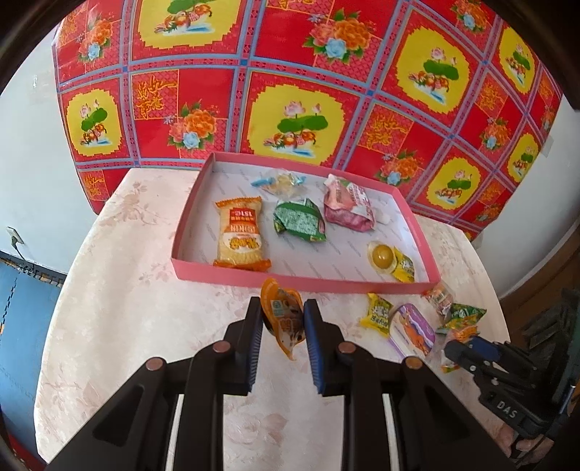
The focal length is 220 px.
<question>Could a parallel gripper set to 1 inch close around the green pack seen at x=301, y=218?
A) Yes B) No</question>
<answer>B)</answer>
<question>Work out how far the pink box is from the camera's viewpoint.
A) 6 inches B) 3 inches C) 9 inches D) 2 inches</question>
<answer>C)</answer>
